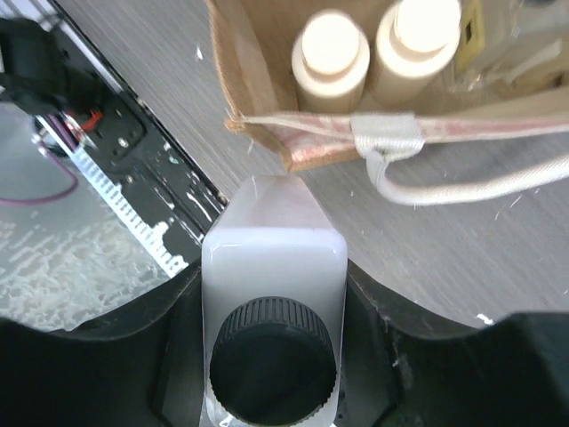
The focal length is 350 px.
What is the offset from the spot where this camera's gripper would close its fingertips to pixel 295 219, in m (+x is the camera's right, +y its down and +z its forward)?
(0.008, -0.017, -0.028)

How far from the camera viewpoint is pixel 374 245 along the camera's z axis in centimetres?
44.1

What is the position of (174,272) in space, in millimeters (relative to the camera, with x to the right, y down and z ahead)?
(-148, 77, 491)

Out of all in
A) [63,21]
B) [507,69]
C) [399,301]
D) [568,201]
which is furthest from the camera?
[63,21]

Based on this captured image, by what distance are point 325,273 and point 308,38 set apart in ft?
0.768

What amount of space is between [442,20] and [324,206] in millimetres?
239

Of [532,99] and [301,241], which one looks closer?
[301,241]

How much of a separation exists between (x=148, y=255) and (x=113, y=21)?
0.324 m

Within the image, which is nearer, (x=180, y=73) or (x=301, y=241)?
(x=301, y=241)

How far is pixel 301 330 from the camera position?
0.091m

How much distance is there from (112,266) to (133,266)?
34mm

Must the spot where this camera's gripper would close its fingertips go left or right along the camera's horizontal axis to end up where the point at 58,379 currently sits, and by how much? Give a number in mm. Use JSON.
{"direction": "left", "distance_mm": 29}

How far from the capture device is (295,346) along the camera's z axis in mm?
91

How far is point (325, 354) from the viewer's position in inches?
3.61

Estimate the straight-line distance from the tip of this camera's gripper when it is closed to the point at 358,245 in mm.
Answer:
313

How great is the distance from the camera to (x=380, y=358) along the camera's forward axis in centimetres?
7.9

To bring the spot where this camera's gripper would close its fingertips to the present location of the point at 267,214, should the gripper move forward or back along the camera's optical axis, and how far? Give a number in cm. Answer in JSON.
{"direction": "back", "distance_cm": 2.3}

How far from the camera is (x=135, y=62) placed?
472 mm

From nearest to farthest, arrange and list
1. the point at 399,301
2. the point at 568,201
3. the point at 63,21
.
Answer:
the point at 399,301
the point at 568,201
the point at 63,21

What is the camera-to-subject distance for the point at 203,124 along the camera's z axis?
46.5 cm

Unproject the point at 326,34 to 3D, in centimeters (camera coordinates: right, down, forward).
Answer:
(3.7, -14.6, 27.7)

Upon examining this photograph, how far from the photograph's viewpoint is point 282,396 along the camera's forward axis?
93 mm

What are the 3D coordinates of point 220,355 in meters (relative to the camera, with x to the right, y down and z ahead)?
(-0.016, 0.036, 0.091)

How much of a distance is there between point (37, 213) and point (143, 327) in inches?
22.09

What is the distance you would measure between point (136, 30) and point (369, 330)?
51.8 cm

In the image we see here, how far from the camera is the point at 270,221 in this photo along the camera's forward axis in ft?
0.385
